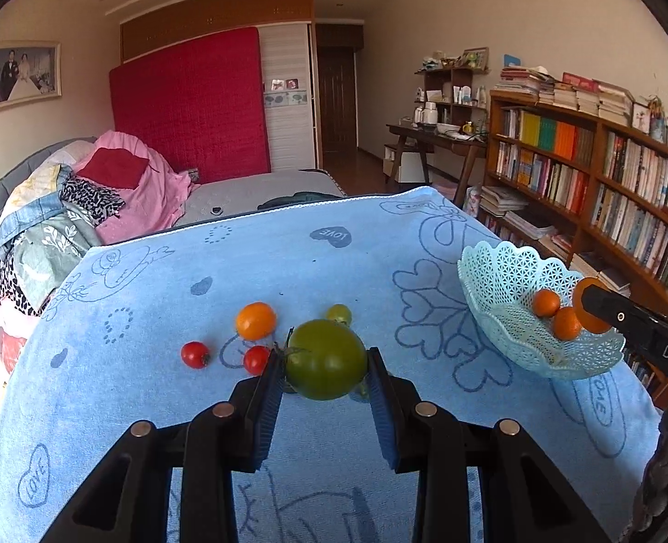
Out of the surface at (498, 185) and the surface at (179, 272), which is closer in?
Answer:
The surface at (179, 272).
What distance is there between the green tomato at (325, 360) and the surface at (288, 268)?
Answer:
28.8 centimetres.
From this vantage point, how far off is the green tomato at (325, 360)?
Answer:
10.0 centimetres.
